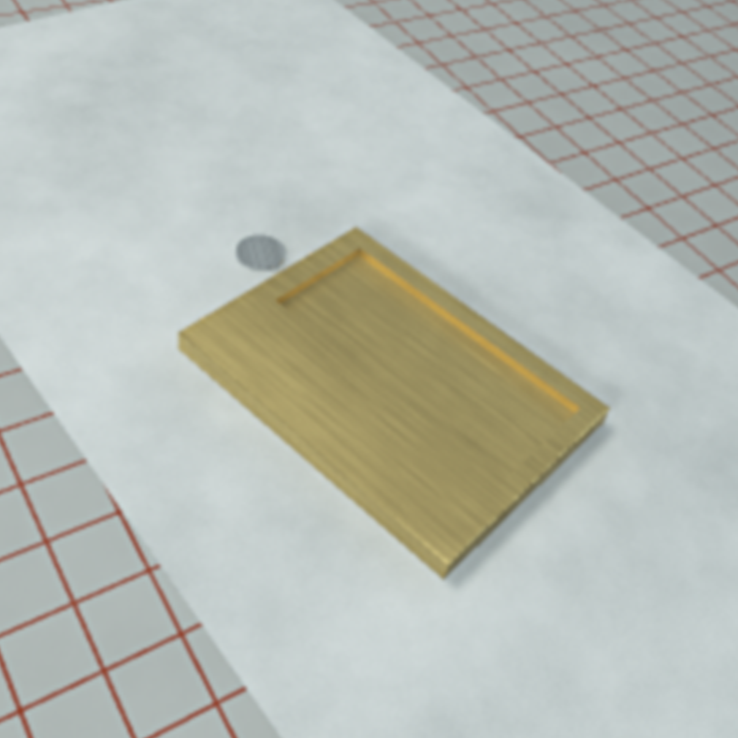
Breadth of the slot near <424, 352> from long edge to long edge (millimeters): 49
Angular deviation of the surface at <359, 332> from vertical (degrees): 90
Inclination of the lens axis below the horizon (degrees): 48
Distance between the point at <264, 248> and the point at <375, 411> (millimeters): 102
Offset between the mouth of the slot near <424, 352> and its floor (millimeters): 4
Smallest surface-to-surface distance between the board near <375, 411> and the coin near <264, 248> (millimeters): 9
